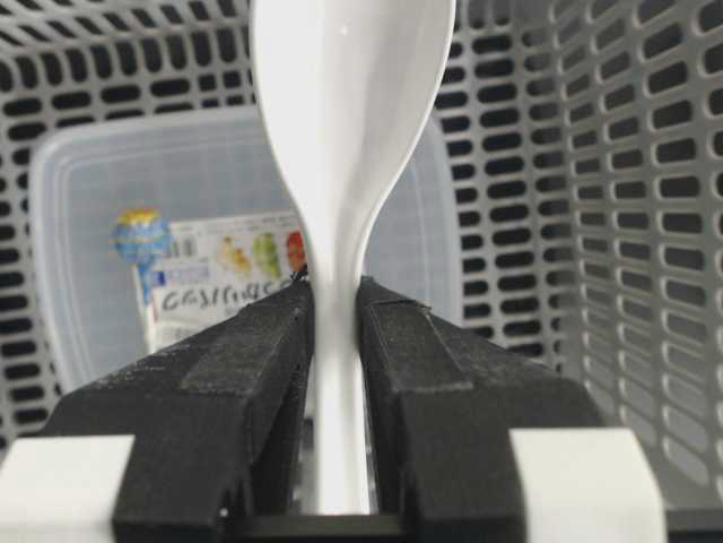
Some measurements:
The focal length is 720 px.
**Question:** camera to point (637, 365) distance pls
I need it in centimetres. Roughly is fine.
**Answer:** Point (637, 365) lies at roughly 36cm from the camera.

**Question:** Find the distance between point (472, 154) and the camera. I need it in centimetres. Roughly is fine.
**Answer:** From where the picture was taken, point (472, 154) is about 42cm away.

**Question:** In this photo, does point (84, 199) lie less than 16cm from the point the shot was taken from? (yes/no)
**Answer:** No.

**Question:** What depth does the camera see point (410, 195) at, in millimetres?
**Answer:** The distance from the camera to point (410, 195) is 356mm.

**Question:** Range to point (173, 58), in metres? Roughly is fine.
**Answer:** Point (173, 58) is at a depth of 0.41m.

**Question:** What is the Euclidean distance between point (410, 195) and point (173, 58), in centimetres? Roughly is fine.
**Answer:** The estimated distance from point (173, 58) to point (410, 195) is 16cm.

